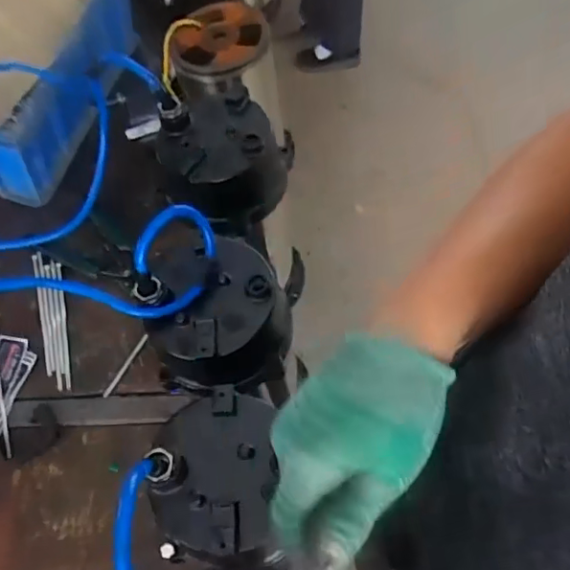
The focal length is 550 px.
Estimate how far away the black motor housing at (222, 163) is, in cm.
53.2
